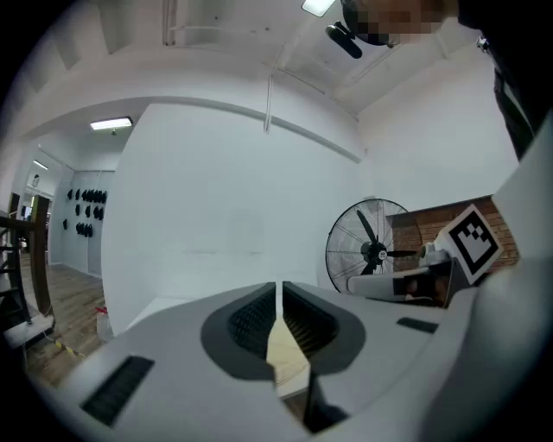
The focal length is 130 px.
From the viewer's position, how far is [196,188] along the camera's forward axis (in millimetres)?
702

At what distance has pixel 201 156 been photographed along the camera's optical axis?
0.730 meters

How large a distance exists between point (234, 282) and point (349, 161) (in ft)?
5.479

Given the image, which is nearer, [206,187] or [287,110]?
[206,187]

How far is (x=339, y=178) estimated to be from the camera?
3.955 ft

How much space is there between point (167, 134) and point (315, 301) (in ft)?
3.805

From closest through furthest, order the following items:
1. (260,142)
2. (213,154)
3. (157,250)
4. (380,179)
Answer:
(157,250) → (213,154) → (260,142) → (380,179)

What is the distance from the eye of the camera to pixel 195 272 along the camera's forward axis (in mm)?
646

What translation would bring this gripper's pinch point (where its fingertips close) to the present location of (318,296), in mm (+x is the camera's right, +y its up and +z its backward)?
(20, 4, 33)

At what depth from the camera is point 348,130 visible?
4.444 ft

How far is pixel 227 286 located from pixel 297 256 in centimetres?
50.5

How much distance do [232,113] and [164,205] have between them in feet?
2.827

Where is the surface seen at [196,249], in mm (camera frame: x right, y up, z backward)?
(-452, -159, -666)

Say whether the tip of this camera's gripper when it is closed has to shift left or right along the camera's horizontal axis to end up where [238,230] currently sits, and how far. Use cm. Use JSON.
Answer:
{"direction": "left", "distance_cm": 24.0}

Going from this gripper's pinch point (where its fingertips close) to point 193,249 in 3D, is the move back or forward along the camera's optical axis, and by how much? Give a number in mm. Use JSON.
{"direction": "forward", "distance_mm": 548}

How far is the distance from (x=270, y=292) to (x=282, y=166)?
38.78 inches

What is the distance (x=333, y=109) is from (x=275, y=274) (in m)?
2.025

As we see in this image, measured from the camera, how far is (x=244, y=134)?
0.864m

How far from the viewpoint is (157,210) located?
1.963 feet

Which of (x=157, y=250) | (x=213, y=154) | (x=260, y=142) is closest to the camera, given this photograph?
(x=157, y=250)

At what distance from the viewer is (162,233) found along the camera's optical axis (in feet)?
1.960

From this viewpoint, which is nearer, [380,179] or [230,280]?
[230,280]

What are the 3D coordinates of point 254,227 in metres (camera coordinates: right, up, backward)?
(-0.138, -0.040, -0.815)

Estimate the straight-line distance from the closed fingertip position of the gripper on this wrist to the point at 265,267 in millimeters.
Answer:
744

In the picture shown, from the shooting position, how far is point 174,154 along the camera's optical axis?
2.165 ft

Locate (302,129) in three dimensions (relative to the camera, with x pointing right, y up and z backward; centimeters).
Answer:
(24.6, 84.7, -105.0)

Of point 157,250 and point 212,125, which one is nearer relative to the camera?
point 157,250
